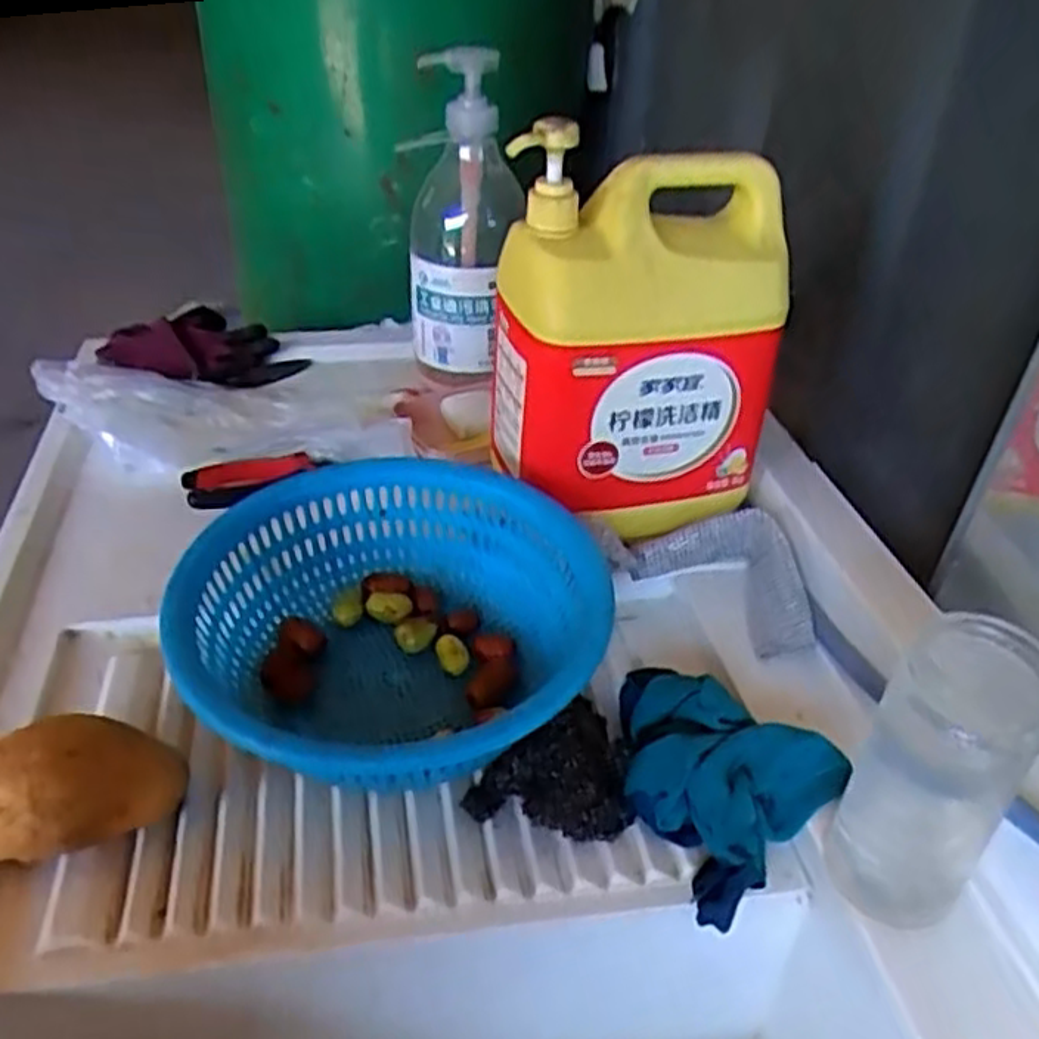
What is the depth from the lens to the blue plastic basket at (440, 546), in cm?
58.5
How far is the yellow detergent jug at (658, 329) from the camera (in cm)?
68.2
